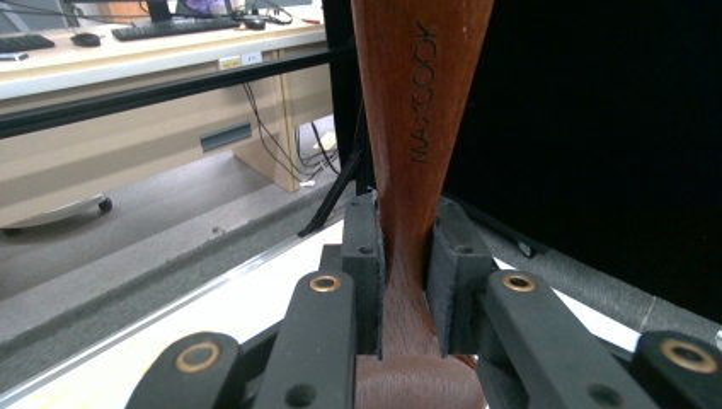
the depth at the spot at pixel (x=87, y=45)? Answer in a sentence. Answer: The distance between the camera and the spot at pixel (x=87, y=45) comes out to 93.3 centimetres.
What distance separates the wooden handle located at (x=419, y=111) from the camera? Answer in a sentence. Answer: The camera is separated from the wooden handle located at (x=419, y=111) by 7.2 centimetres.
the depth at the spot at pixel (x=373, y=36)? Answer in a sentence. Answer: The depth of the spot at pixel (x=373, y=36) is 6.5 centimetres.
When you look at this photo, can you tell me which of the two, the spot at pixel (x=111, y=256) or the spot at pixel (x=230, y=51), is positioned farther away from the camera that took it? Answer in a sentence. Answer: When the spot at pixel (x=111, y=256) and the spot at pixel (x=230, y=51) are compared by camera distance, the farther is the spot at pixel (x=111, y=256).
